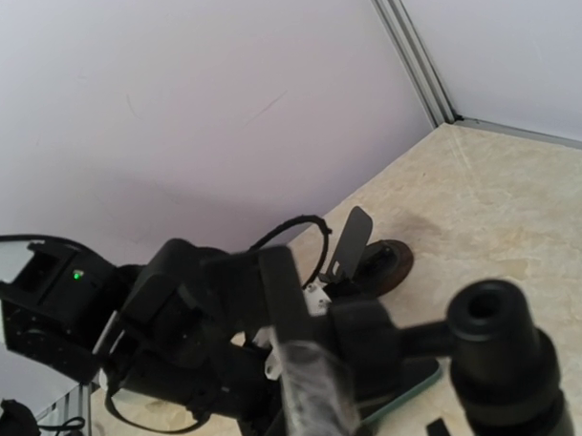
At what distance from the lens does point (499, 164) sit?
0.601 m

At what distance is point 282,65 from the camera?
0.702 m

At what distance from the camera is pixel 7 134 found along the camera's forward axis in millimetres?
587

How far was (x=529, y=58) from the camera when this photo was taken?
1.843 feet

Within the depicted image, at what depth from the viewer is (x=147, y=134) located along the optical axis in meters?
0.659

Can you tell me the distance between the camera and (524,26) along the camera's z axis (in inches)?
21.00

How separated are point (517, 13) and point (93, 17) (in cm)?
53.5

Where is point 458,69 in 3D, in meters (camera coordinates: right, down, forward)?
(0.257, -0.229, 0.711)

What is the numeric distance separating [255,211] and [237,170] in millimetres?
72

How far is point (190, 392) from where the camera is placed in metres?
0.325

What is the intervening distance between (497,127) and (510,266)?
324 mm

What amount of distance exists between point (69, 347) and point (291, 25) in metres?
0.560

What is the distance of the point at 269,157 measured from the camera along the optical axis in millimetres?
734

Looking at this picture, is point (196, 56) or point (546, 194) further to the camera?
point (196, 56)

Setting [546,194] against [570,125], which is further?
[570,125]

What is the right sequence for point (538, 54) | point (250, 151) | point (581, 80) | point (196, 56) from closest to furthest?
point (581, 80) → point (538, 54) → point (196, 56) → point (250, 151)

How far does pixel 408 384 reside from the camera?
0.407 m

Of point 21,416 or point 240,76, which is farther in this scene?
point 240,76

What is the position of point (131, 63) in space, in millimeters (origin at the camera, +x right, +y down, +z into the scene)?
(-215, -209, 624)

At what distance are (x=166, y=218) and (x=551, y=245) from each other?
508mm

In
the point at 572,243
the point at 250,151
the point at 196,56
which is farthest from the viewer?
the point at 250,151

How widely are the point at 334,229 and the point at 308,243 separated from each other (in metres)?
0.044

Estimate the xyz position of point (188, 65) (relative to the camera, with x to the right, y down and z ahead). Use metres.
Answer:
(-0.142, -0.212, 0.653)
